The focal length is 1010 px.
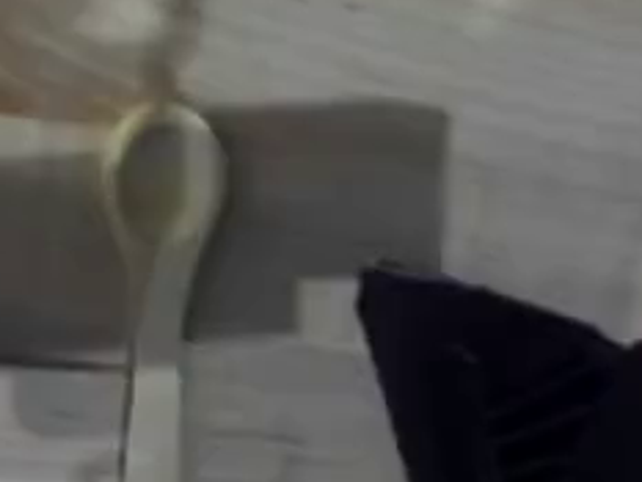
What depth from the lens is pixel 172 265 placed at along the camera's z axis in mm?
214

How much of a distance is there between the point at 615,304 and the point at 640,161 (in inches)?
1.39

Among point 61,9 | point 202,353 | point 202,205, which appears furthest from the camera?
point 202,353

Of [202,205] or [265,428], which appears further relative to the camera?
[265,428]

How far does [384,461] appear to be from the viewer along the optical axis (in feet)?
0.836

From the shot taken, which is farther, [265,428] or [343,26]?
[265,428]

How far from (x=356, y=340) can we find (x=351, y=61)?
66mm

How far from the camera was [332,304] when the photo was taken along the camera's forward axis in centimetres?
23.1

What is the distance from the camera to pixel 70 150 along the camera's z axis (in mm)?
201

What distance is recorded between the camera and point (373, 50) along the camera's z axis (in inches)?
8.16

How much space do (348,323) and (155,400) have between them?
0.047 meters

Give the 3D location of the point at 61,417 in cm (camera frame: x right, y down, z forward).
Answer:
(-6.0, 4.1, 22.9)

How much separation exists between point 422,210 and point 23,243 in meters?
0.086

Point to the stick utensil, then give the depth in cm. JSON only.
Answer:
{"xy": [155, 296], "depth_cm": 21.7}

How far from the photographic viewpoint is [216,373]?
233 millimetres

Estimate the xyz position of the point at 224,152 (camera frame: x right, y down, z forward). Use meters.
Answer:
(-0.020, -0.018, 0.209)

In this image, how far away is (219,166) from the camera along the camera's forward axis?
0.207 meters

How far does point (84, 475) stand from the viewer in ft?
0.780
